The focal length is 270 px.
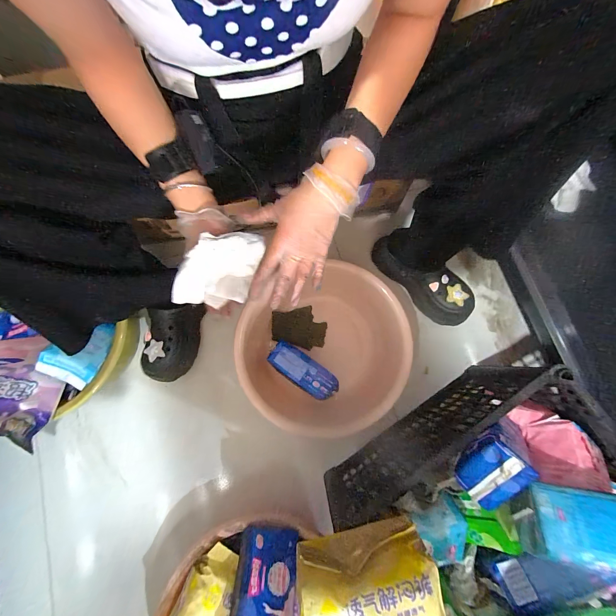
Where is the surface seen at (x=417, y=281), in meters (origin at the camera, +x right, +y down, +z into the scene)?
(0.257, -0.062, 0.644)

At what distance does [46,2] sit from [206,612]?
0.73 m

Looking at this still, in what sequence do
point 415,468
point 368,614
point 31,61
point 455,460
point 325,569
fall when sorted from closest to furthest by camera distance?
point 368,614, point 325,569, point 455,460, point 415,468, point 31,61

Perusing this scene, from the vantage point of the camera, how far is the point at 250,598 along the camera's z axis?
38.9 cm

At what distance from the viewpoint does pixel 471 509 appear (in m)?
0.42

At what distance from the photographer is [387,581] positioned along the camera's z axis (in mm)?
294

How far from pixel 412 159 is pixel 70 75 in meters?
0.83

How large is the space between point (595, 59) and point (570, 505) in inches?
22.48

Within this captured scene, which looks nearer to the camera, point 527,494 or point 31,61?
point 527,494

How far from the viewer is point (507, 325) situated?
68.0 centimetres

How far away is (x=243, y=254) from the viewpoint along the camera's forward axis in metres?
0.42

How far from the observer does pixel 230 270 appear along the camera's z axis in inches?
17.08

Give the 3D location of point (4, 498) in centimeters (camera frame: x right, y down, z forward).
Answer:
(-67.5, 42.3, 61.0)

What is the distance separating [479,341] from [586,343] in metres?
0.23

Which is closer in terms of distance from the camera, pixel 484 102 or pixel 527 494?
pixel 527 494

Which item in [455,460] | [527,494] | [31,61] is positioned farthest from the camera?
[31,61]

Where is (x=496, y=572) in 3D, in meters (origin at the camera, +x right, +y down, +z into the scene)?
(0.253, 0.356, 0.370)

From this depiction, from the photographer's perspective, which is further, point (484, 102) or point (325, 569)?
point (484, 102)

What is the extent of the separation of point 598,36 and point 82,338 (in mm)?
899

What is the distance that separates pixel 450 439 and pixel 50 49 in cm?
115.6

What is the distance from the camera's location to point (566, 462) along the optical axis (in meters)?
0.40

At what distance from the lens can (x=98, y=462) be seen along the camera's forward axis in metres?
0.61

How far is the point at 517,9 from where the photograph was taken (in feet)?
1.32
